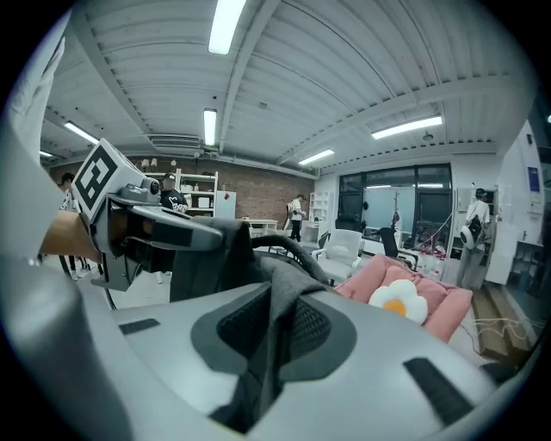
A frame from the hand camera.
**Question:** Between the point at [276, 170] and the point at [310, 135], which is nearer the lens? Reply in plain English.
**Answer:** The point at [310, 135] is nearer.

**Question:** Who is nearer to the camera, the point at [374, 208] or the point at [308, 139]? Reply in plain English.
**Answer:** The point at [308, 139] is in front.

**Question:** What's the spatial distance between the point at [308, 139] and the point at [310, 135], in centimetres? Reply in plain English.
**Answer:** Roughly 16cm.

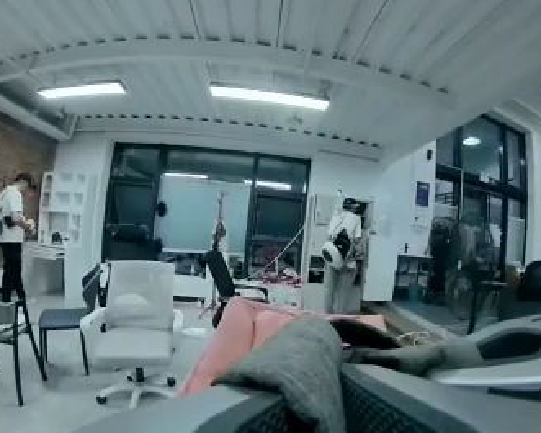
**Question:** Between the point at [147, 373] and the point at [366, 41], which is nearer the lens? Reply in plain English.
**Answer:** The point at [147, 373] is nearer.

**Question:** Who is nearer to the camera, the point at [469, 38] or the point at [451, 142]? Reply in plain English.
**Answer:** The point at [469, 38] is in front.

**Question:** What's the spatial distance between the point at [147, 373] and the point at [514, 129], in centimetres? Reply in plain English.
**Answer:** Roughly 889cm.

